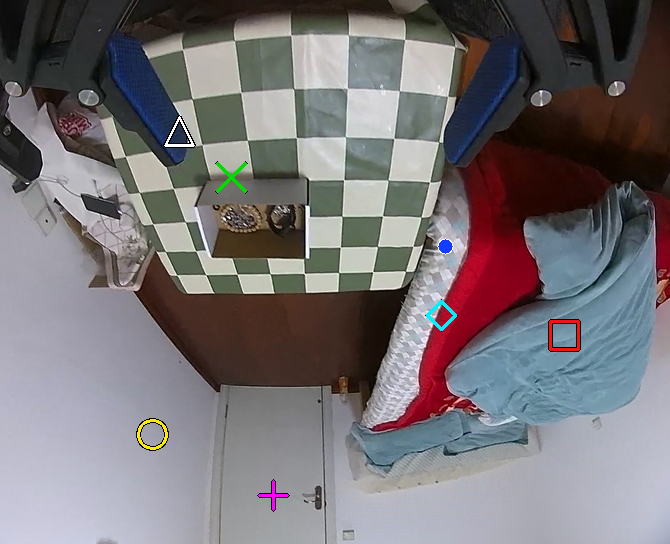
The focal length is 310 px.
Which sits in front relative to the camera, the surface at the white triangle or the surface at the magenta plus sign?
the surface at the white triangle

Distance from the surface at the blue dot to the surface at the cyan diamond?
248 millimeters

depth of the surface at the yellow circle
1305 millimeters

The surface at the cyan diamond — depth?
807 millimeters

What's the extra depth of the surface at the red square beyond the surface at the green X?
155 millimeters

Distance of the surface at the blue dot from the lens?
638 millimeters

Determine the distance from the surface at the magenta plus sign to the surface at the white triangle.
2528 millimeters

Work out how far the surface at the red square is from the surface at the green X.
860 millimeters

